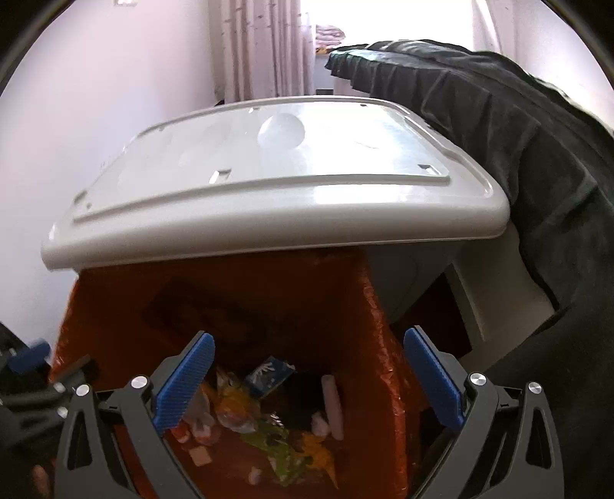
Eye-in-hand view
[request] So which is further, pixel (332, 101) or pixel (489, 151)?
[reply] pixel (332, 101)
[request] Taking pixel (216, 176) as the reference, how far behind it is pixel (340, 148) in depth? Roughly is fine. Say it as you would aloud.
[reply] thirty-seven millimetres
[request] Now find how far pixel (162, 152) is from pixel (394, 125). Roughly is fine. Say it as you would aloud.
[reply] three hundred seventy-three millimetres
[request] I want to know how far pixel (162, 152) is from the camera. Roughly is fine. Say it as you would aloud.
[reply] two hundred seventy-seven millimetres
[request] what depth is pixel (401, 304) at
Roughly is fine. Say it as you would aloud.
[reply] three hundred seventy millimetres
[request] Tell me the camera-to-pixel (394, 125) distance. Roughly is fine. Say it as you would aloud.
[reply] three hundred twenty-eight millimetres
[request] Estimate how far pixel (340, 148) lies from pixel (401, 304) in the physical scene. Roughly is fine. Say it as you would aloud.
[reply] two hundred sixty-one millimetres
